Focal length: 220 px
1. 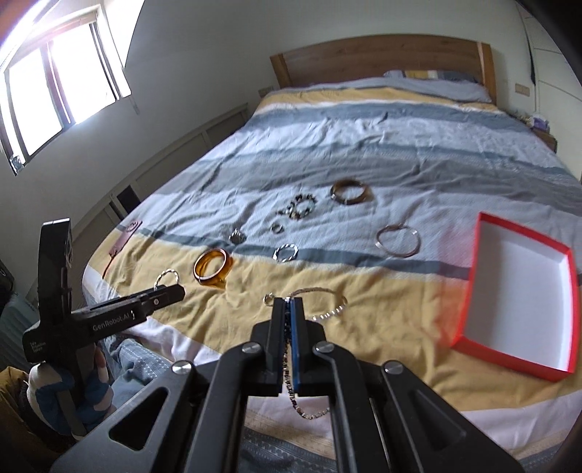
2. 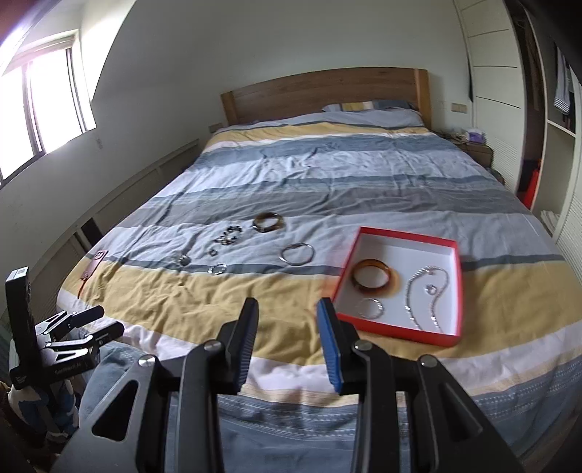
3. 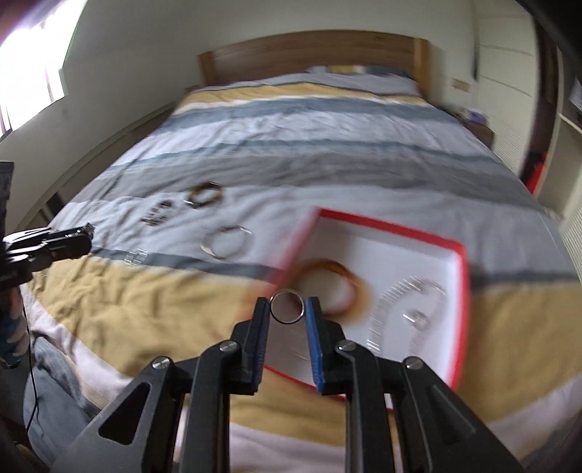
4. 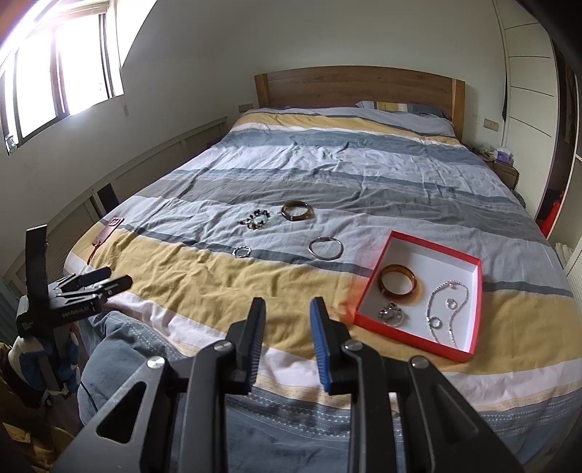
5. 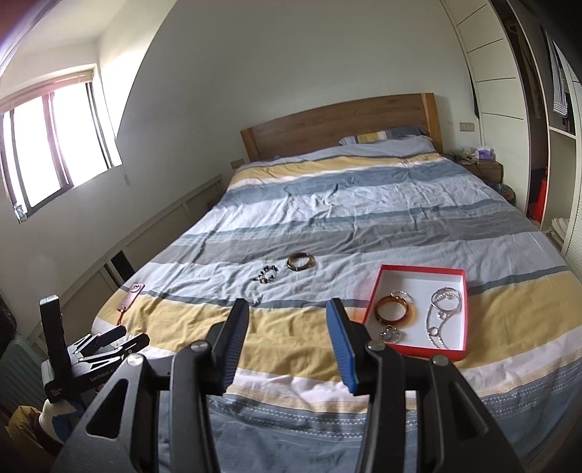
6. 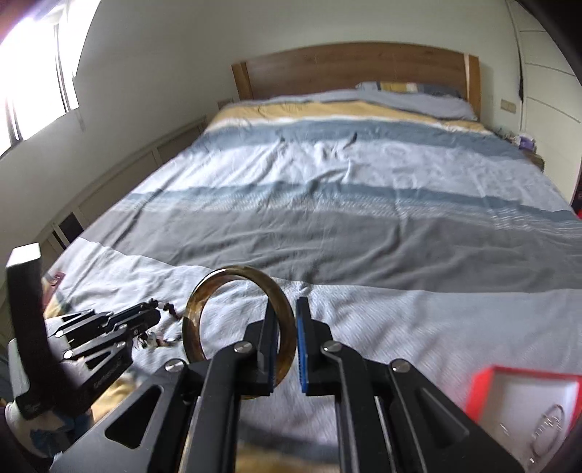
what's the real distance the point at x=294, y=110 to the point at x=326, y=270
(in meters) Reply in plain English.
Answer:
About 1.115 m.
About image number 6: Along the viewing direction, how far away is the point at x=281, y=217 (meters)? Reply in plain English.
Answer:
The point at x=281, y=217 sits about 0.386 m away.
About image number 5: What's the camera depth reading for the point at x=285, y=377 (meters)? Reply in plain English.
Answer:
Roughly 0.363 m.
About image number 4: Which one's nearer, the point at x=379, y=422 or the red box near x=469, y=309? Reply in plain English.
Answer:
The point at x=379, y=422 is the nearer one.
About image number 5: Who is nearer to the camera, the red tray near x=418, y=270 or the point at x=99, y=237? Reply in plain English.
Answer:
It looks like the red tray near x=418, y=270 is nearer.
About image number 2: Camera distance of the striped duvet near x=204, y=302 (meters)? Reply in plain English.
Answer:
It's about 0.408 m away.
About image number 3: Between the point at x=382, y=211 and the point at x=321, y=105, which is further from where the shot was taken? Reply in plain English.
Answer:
I'd go with the point at x=321, y=105.
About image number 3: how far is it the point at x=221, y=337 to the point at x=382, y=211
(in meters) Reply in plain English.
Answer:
They're about 0.288 m apart.
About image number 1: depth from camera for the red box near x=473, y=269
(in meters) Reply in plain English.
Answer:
Maybe 0.198 m.
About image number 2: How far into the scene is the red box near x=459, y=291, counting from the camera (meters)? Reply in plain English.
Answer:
Estimated at 0.273 m.
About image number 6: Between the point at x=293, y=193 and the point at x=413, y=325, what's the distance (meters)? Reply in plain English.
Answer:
They're about 0.333 m apart.
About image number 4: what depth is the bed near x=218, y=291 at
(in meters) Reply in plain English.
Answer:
Estimated at 0.393 m.
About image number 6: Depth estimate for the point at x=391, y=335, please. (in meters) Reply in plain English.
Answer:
The camera is 0.201 m from the point at x=391, y=335.
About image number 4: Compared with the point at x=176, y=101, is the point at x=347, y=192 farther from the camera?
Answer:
no
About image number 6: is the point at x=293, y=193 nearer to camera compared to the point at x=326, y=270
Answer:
no
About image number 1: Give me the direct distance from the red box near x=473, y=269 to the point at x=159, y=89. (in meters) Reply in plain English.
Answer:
1.885 m
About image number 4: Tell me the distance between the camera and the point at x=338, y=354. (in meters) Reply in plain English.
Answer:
Somewhere near 0.076 m.
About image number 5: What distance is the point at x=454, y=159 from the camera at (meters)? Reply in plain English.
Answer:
Roughly 1.379 m from the viewpoint.
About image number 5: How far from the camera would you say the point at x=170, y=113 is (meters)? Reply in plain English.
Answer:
Roughly 1.663 m from the viewpoint.
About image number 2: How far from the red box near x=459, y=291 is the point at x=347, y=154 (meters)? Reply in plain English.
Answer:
About 0.829 m.
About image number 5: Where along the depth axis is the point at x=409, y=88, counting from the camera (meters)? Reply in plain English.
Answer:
Depth: 1.356 m.
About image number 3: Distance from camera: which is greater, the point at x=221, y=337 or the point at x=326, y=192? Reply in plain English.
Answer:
The point at x=326, y=192, I'd say.
